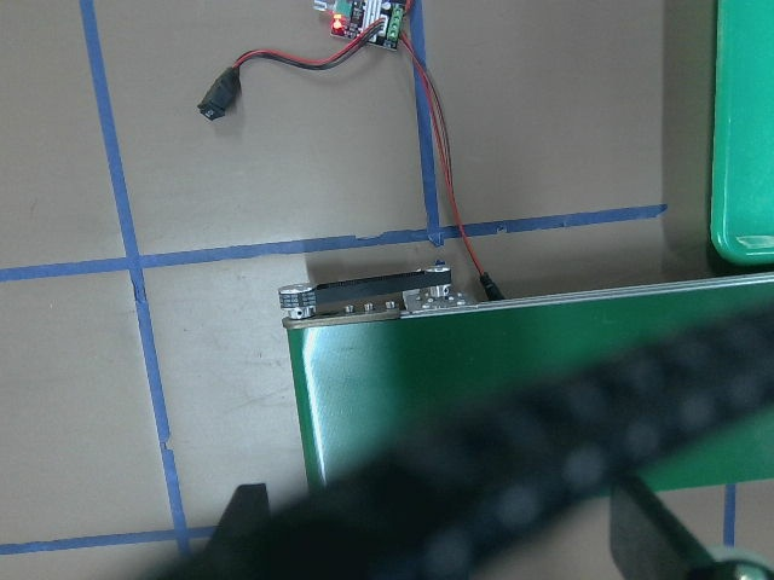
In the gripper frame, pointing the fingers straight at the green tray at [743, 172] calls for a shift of 0.260 metres right and 0.119 metres up.
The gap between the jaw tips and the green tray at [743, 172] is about 0.408 metres.
